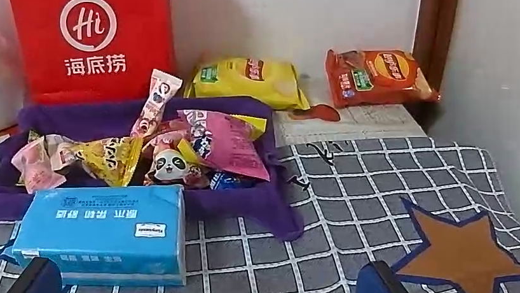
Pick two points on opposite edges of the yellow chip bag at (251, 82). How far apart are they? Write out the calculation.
True size: about 16.3 cm
Edges: (194, 77), (298, 87)
Size in the image = sqrt((298 - 194)^2 + (87 - 77)^2) = 104 px
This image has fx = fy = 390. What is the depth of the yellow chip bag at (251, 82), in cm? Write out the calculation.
Depth = focal length * true size / size in the image = 390 * 16.3 / 104 = 61.1 cm
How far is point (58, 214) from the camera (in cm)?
34.4
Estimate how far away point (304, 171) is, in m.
0.463
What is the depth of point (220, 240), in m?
0.391
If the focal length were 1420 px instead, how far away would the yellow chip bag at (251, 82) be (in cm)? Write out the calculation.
Depth = focal length * true size / size in the image = 1420 * 16.3 / 104 = 222.6 cm
